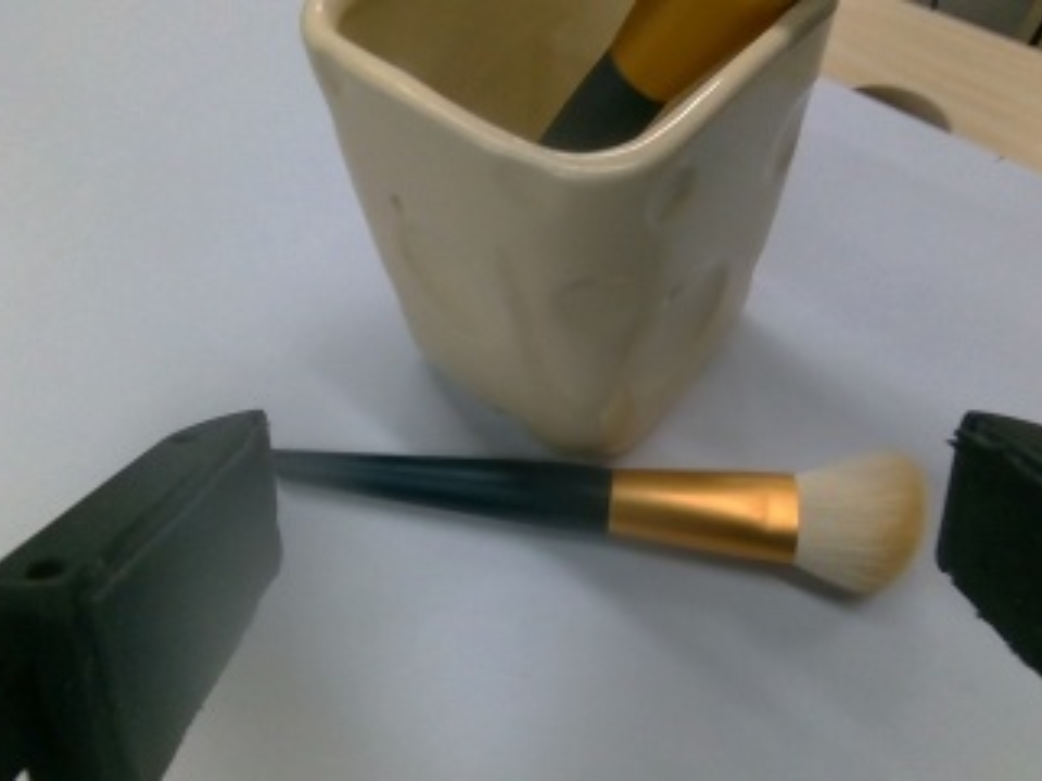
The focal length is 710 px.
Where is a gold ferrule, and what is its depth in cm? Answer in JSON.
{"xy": [724, 512], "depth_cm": 17.5}
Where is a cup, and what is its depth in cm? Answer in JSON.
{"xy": [571, 258], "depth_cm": 12.2}
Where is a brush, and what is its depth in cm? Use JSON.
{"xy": [828, 519], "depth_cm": 16.9}
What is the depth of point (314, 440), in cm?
20.8
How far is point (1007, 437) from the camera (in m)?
0.073
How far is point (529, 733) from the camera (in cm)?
16.6
